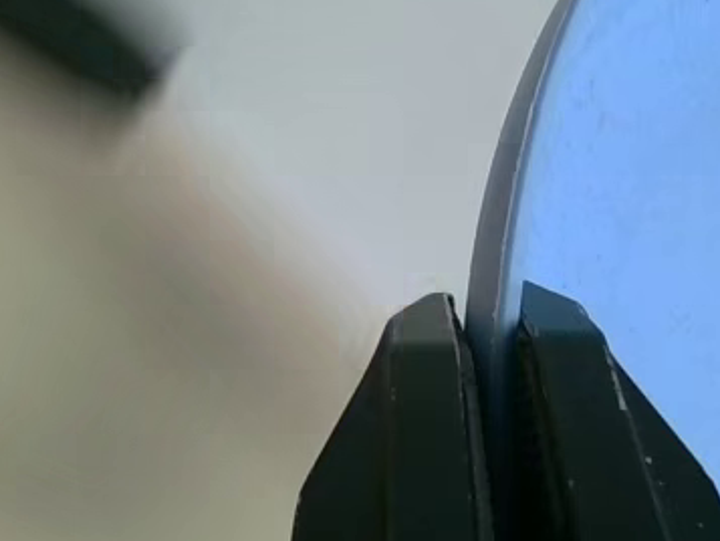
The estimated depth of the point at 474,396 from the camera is 2.8 in.
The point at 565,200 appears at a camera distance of 4.7 in.
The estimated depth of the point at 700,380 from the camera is 5.2 in.
